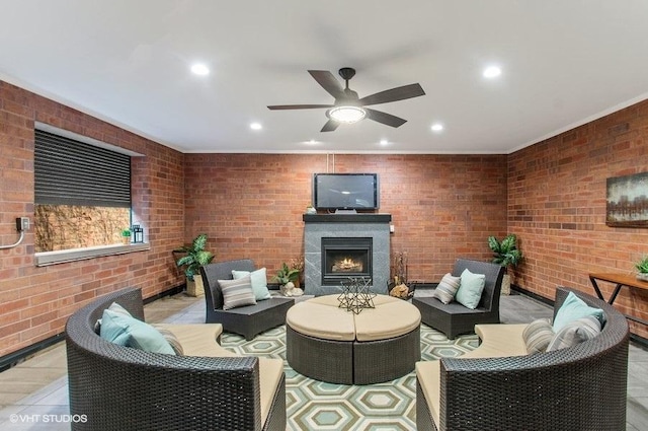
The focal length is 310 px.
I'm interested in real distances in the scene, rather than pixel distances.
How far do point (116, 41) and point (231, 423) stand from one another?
2.40 metres

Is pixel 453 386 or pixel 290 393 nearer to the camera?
pixel 453 386

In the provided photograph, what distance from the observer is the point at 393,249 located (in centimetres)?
560

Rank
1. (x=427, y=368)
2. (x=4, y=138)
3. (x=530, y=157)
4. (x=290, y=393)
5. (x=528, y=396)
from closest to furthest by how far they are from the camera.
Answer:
(x=528, y=396) → (x=427, y=368) → (x=290, y=393) → (x=4, y=138) → (x=530, y=157)

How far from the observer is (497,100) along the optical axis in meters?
3.17

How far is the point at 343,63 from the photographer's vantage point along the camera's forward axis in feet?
7.84

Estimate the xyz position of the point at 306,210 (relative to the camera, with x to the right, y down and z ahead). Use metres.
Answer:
(-0.31, -0.09, 5.55)

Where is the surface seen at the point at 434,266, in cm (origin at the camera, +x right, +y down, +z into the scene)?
(198, 91, 559)

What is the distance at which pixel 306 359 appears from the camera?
8.16 feet

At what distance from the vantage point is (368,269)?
539cm

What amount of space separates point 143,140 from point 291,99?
2660mm

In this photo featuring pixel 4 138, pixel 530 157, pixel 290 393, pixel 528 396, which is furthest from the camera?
pixel 530 157

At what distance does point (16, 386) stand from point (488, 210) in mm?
6321

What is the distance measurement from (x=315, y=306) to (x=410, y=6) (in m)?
2.48

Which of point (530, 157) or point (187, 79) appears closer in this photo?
point (187, 79)

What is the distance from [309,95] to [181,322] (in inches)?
118

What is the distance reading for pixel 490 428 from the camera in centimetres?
110

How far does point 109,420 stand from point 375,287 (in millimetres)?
4459

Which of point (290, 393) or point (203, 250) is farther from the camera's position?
point (203, 250)

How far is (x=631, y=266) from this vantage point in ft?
10.7

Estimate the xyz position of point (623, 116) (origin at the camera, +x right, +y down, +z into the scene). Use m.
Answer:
(3.19, -1.06, 3.33)

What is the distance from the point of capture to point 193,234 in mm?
5602

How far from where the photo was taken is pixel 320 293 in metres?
5.27
